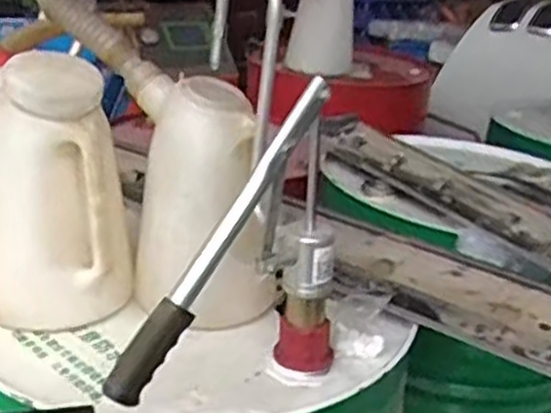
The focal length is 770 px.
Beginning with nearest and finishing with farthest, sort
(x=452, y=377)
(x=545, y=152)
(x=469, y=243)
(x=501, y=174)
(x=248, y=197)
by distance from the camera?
(x=248, y=197), (x=469, y=243), (x=452, y=377), (x=501, y=174), (x=545, y=152)

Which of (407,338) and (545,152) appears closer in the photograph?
(407,338)

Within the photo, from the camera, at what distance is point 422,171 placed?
4.712ft

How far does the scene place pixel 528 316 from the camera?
0.944 meters

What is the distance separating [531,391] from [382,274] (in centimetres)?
45.0

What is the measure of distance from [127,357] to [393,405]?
1.190 feet

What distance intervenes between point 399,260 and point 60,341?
17.92 inches

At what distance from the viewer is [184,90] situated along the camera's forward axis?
34.44 inches

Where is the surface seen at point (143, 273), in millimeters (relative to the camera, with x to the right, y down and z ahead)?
(-162, 82, 944)

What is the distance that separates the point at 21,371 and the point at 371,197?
747 mm

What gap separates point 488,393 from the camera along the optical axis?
133.9 centimetres

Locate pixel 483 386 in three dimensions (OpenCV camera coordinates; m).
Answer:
(0.357, 0.309, 1.328)

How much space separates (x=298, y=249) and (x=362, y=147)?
30.75 inches

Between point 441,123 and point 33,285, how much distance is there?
1.858 meters

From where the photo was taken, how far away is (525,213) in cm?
131.8

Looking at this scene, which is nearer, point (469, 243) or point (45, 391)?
point (45, 391)

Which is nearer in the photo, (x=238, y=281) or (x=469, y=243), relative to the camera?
(x=238, y=281)

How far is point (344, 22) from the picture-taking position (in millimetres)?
2266

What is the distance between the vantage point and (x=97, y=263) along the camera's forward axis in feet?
2.852

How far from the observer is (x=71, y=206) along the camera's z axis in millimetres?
849

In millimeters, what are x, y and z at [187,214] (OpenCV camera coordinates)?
(-101, 10, 882)

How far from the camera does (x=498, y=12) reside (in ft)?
8.921

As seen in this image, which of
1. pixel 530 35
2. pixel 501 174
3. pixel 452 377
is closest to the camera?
pixel 452 377
